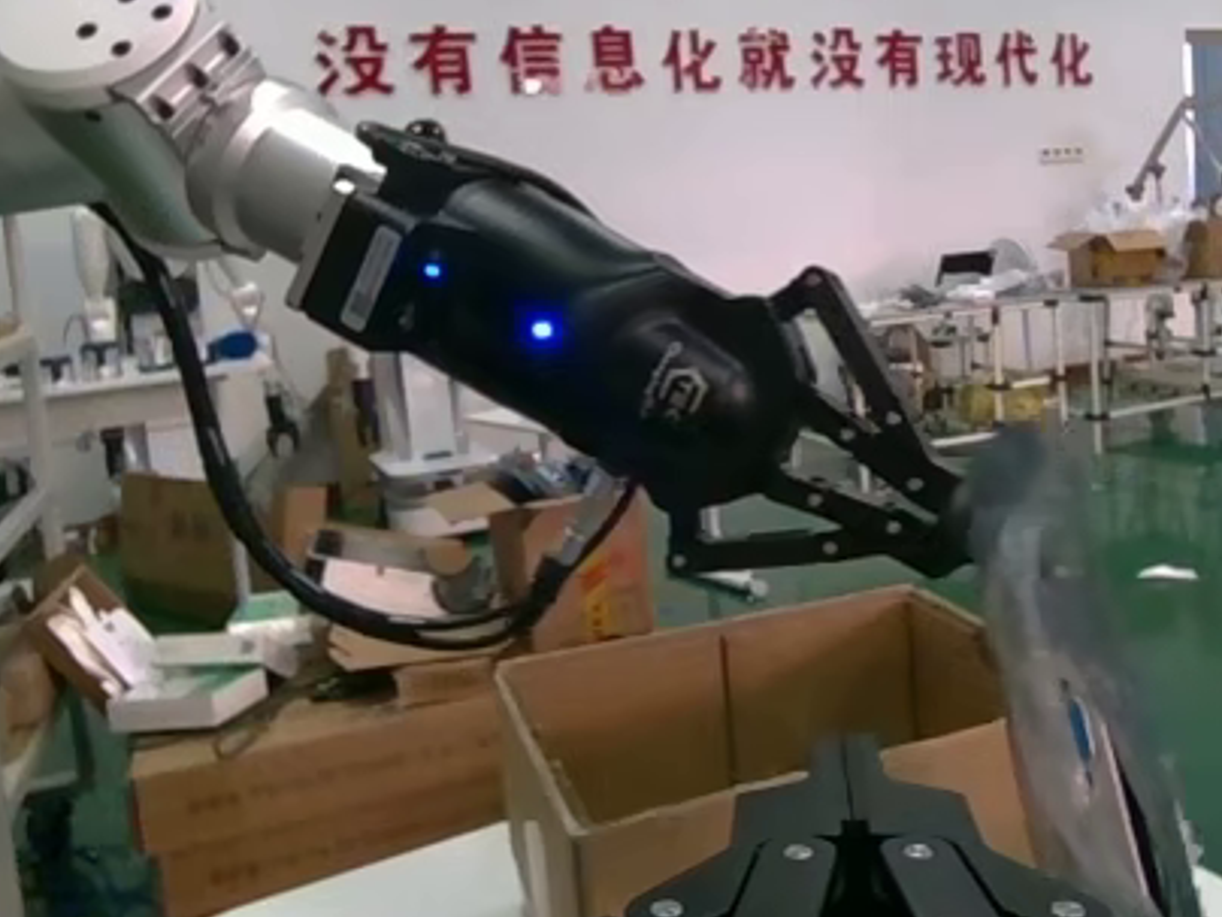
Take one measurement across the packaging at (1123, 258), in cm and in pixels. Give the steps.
True size: about 39.1 cm
Edge pixels: (1069, 258), (1163, 258)
Apparent size = 1163 - 1069 = 94 px
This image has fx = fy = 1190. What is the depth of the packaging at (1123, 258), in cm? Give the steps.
Depth = focal length * true size / apparent size = 1190 * 39.1 / 94 = 495.0 cm
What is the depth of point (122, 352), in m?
2.845
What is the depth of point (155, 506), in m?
3.487
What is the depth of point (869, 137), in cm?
592.6
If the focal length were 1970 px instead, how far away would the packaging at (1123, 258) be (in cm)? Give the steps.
Depth = focal length * true size / apparent size = 1970 * 39.1 / 94 = 819.4 cm
